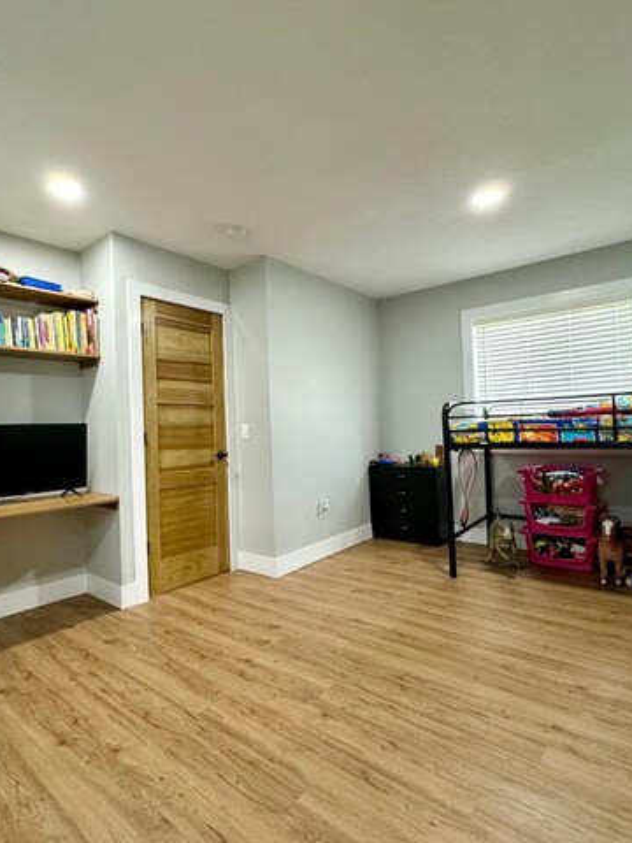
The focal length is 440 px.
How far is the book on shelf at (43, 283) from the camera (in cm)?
285.4
